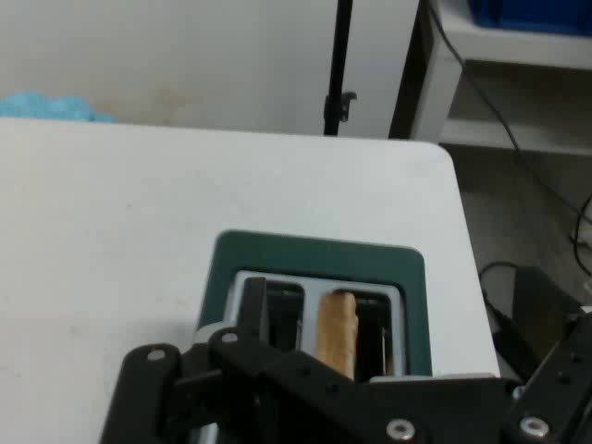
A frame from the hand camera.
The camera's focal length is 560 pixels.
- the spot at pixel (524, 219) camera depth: 1.35 m.
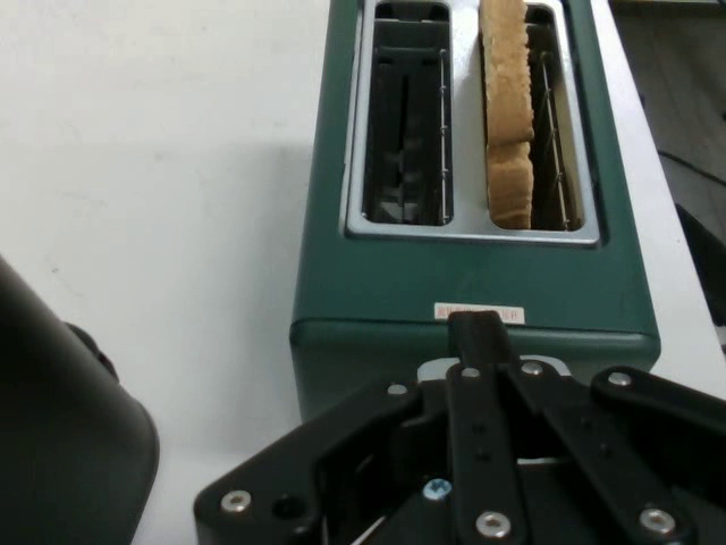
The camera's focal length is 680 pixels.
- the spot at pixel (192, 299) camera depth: 0.41 m.
